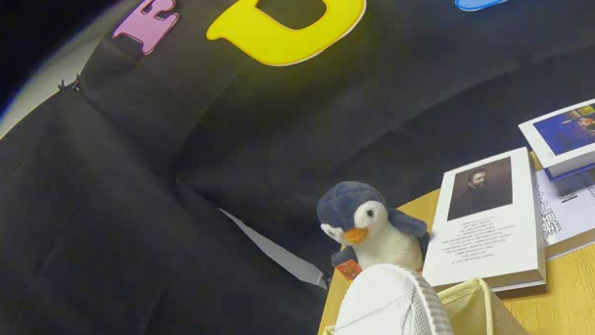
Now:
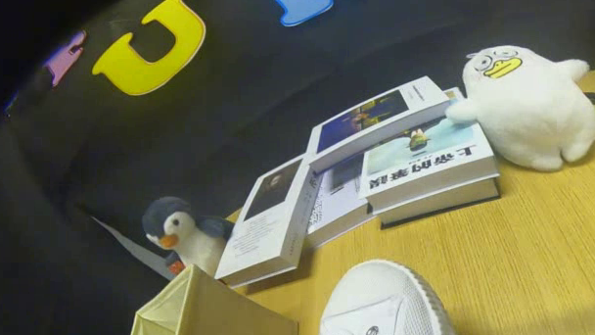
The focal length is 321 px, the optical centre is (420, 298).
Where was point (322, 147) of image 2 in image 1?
[557, 150]
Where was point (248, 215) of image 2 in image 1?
[452, 215]
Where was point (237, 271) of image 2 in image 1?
[466, 280]
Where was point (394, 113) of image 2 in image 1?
out of view
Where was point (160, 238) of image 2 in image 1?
[345, 231]
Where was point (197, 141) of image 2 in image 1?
[353, 126]
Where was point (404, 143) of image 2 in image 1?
out of view
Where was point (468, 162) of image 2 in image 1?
out of view
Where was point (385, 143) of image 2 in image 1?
out of view
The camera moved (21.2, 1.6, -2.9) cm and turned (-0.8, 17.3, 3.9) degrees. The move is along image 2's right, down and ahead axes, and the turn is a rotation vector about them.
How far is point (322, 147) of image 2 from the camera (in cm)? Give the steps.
Match in image 1: (557, 150)
Lens distortion: too large to triangulate
Depth by eye ≈ 44.3 cm
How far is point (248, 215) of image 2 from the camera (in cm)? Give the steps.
Match in image 1: (452, 215)
Lens distortion: too large to triangulate
Depth by eye ≈ 50.7 cm
